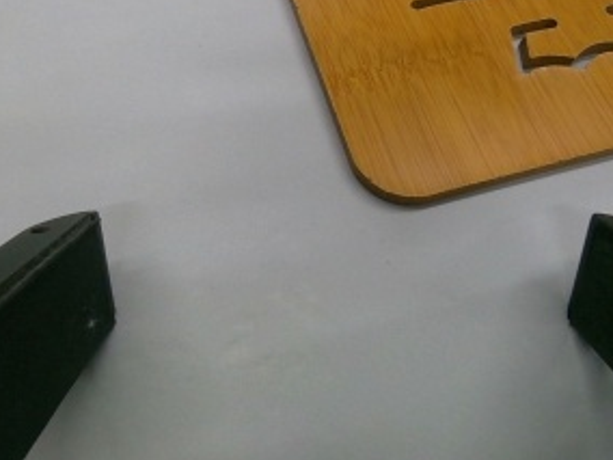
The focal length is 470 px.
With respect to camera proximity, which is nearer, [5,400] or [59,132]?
[5,400]

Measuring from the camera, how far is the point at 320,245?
0.380 ft

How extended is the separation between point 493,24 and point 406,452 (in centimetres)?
11.7

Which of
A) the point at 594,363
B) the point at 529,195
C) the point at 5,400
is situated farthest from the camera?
the point at 529,195

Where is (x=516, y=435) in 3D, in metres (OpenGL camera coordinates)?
(0.045, -0.044, -0.099)

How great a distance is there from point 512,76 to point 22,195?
0.135 metres

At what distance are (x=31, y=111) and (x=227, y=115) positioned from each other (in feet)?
0.181

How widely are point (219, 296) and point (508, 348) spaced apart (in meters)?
0.068

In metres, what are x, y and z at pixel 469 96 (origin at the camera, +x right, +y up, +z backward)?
(0.044, 0.036, -0.126)

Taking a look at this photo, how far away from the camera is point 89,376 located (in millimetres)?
90

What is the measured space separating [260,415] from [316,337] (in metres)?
0.021

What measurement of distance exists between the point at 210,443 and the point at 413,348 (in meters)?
0.049

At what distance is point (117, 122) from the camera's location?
130mm

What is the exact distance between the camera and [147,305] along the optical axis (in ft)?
0.363

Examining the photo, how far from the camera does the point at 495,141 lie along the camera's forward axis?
121 millimetres

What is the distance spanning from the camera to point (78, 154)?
0.126 metres

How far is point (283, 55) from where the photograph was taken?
0.138 m

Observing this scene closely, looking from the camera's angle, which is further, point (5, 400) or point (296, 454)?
point (296, 454)

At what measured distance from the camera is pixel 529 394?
0.102 meters

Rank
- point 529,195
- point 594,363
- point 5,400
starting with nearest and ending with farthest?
point 5,400 < point 594,363 < point 529,195

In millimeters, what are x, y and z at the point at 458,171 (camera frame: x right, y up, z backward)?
(38, 15, -118)

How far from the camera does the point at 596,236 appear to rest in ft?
0.275
